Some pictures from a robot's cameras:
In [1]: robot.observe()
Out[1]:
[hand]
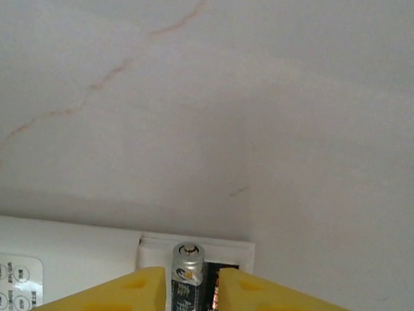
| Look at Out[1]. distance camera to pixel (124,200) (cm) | 12.0 |
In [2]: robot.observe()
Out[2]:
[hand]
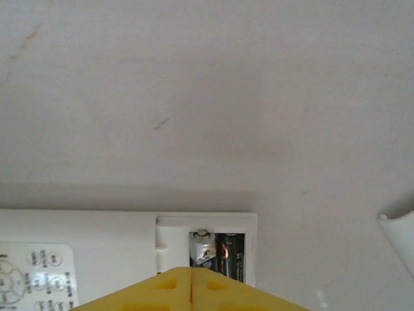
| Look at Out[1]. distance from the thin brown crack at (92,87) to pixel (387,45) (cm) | 9.9 |
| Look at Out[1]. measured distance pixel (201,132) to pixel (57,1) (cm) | 7.0 |
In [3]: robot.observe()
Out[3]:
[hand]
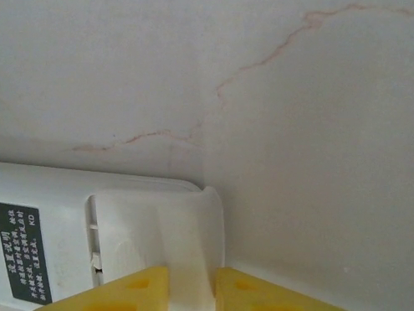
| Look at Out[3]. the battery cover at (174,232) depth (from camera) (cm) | 8.7 |
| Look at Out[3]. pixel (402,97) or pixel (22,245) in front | pixel (402,97) |
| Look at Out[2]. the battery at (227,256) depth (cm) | 12.4 |
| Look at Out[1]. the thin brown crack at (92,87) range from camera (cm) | 11.7 |
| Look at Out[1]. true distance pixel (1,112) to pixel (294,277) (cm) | 12.5 |
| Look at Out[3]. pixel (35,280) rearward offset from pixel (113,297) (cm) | 3.4 |
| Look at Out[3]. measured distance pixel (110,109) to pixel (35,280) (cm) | 6.2 |
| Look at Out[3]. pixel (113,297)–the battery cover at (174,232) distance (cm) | 2.4 |
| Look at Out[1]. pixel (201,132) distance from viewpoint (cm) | 11.6 |
